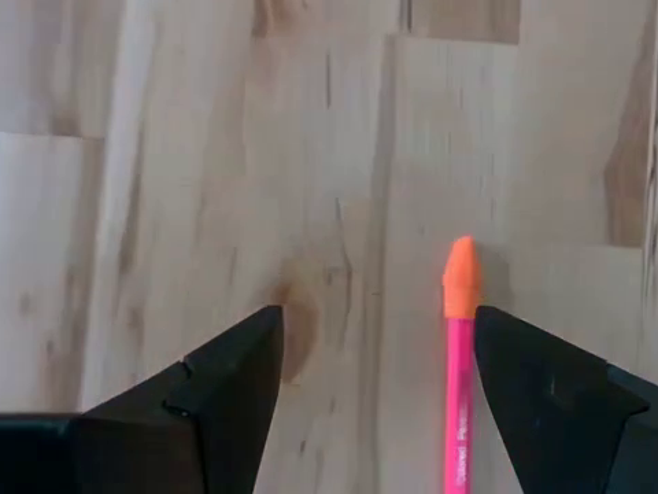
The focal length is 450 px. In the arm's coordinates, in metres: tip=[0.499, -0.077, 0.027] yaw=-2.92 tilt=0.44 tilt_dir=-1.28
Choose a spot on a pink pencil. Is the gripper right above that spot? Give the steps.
Pink pencil: pixel (461, 280)
Going straight down, the gripper lands at: (383, 320)
Gap right in the image ≈ 0.023 m
Gap up in the image ≈ 0.012 m
Image right, in the arm's axes = (cos(yaw), sin(yaw)) = (cos(-2.92), sin(-2.92)) = (-0.976, -0.220)
Image up, in the arm's axes = (-sin(yaw), cos(yaw)) = (0.220, -0.976)
Move = gap right · image right + gap up · image up = 0.023 · (-0.976, -0.220) + 0.012 · (0.220, -0.976) = (-0.020, -0.017) m
New position = tip + move = (0.499, -0.077) + (-0.020, -0.017) = (0.479, -0.094) m
Length of the move = √((-0.020)² + (-0.017)²) = 0.026 m
Lined up (within 0.02 m)? 0.026 ≥ 0.02, so no
